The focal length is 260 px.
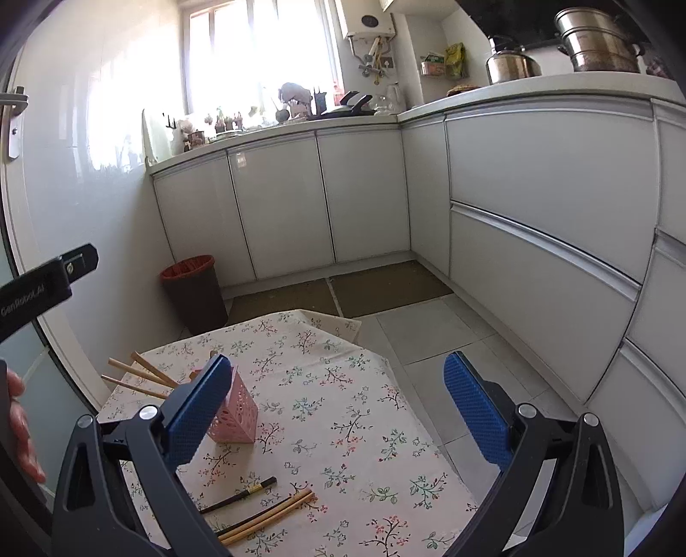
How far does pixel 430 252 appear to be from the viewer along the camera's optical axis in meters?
1.158

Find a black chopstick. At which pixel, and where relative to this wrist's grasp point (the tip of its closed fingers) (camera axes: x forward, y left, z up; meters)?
[243, 495], offset (0.111, 0.122, -0.235)

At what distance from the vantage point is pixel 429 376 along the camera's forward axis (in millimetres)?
710

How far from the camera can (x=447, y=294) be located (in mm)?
1091

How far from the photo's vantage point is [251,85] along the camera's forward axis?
1368 millimetres

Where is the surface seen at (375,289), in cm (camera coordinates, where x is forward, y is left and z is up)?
(121.2, -17.4, -2.8)

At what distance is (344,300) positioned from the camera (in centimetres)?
117.5

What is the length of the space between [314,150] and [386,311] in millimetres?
766

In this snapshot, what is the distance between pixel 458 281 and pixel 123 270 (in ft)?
4.173

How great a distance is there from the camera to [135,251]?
0.816m

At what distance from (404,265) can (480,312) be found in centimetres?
57.9

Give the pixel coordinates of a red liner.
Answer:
[188, 268]

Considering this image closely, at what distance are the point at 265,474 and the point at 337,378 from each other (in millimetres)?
205

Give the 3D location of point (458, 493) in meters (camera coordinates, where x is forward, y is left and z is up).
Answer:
(0.213, -0.143, -0.248)

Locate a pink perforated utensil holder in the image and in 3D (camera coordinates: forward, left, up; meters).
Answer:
(240, 418), at (0.310, 0.133, -0.184)

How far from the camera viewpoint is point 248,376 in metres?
0.451

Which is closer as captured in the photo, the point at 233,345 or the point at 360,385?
the point at 360,385

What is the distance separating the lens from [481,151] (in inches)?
24.58

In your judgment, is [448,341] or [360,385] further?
[448,341]

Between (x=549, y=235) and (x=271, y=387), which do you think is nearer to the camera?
(x=271, y=387)

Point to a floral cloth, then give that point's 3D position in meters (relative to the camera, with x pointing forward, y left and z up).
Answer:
[343, 385], at (0.411, -0.008, -0.167)
